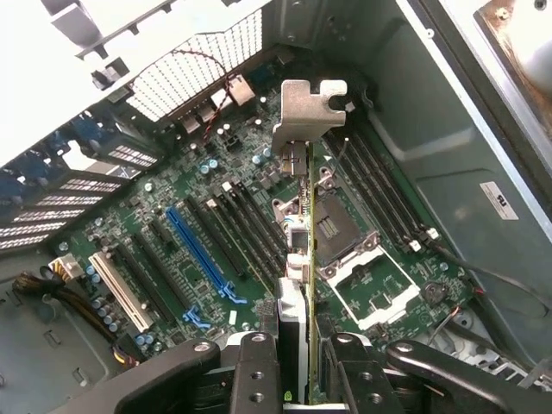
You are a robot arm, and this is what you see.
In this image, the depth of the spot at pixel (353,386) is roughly 7.9 cm.
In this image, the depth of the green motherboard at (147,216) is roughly 32.7 cm.
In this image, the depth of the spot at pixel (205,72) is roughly 26.2 cm.
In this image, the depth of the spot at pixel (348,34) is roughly 26.8 cm.
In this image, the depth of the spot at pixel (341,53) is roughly 29.8 cm.
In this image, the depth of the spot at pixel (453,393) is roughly 8.6 cm.
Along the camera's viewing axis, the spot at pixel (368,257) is 32.1 cm out.
